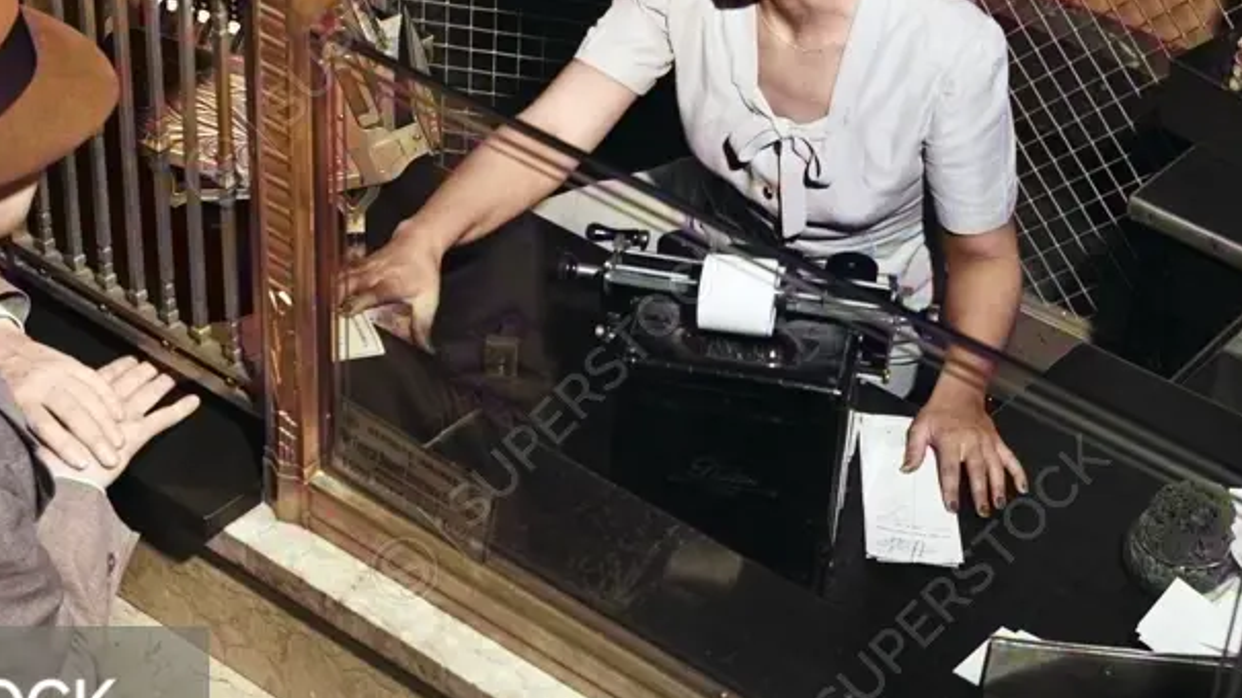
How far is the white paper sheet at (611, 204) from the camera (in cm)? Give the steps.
Edges: (535, 212), (686, 214)
Physical span: about 15.1 cm
Span in pixels = sqrt((686 - 535)^2 + (214 - 212)^2) = 151 px
Focal length: about 2530 px
Distance = focal length * physical span / span in pixels = 2530 * 15.1 / 151 = 253.0 cm
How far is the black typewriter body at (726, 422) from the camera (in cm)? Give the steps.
Edges: (803, 320), (805, 586)
Physical span: about 28.0 cm
Span in pixels = sqrt((805 - 803)^2 + (586 - 320)^2) = 266 px
Distance = focal length * physical span / span in pixels = 2530 * 28.0 / 266 = 266.3 cm
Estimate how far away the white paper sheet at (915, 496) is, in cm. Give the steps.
Edges: (902, 416), (913, 564)
Physical span: about 16.1 cm
Span in pixels = sqrt((913 - 902)^2 + (564 - 416)^2) = 148 px
Distance = focal length * physical span / span in pixels = 2530 * 16.1 / 148 = 275.2 cm
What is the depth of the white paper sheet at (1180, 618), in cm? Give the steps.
Edges: (1137, 625), (1232, 624)
Physical span: about 10.0 cm
Span in pixels = sqrt((1232 - 1137)^2 + (625 - 624)^2) = 95 px
Distance = focal length * physical span / span in pixels = 2530 * 10.0 / 95 = 266.3 cm
